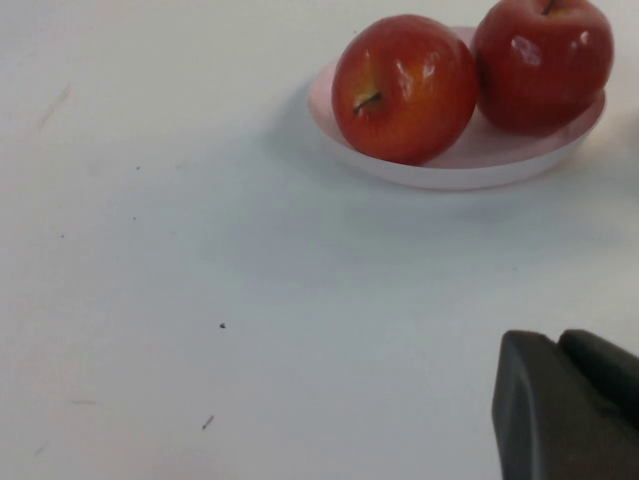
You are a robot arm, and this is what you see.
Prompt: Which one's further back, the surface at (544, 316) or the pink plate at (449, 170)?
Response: the pink plate at (449, 170)

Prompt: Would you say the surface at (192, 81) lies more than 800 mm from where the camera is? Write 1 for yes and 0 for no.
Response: 0

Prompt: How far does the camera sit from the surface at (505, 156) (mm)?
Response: approx. 357 mm

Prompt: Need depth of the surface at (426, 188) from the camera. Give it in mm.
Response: approx. 348 mm

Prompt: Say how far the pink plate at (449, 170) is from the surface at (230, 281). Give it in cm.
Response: approx. 12.9 cm

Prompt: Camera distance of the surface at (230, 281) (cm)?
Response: approx. 30.9 cm

